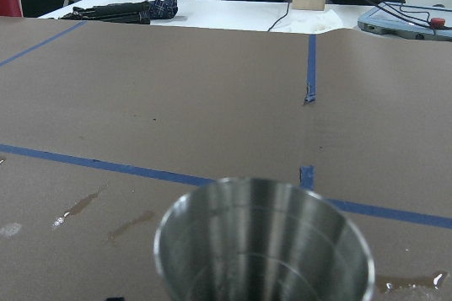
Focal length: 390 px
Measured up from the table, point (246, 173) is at 0.0 cm.
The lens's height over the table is 18.6 cm.
